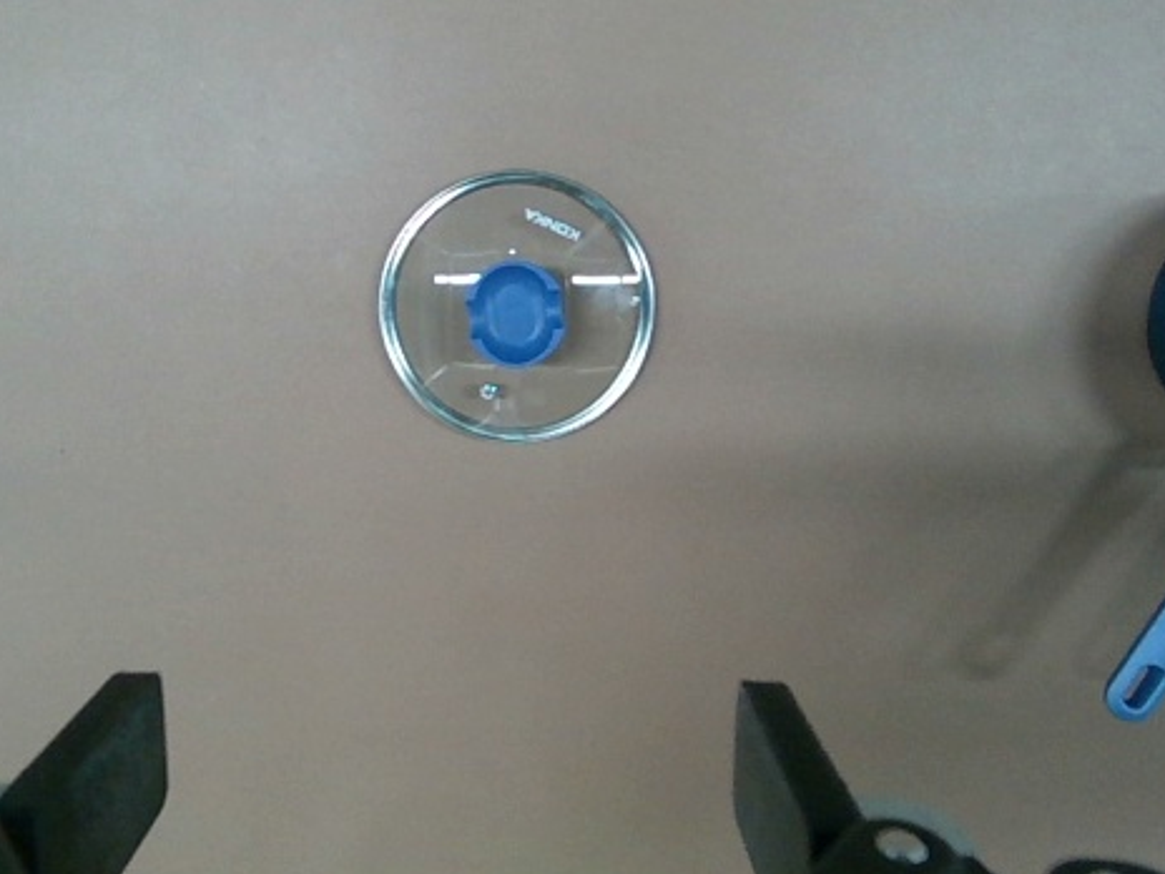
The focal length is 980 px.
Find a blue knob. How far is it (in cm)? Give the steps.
Position in the image: (518, 307)
Endpoints: (515, 262), (515, 365)
Size in pixels = 365 - 262 = 103 px
Real size: about 6.1 cm
Depth = focal length * real size / size in pixels = 980 * 6.1 / 103 = 58.0 cm
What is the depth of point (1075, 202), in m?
0.60
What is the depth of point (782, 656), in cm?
65.4
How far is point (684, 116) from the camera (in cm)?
60.0
